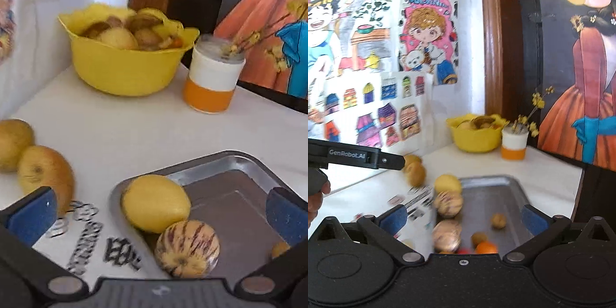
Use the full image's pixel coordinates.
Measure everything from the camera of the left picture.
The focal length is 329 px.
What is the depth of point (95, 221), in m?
0.295
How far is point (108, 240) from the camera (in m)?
0.281
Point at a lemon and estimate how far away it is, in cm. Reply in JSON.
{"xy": [155, 203], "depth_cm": 27.4}
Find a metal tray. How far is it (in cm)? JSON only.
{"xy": [230, 162], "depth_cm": 40.1}
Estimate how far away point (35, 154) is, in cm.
28.2
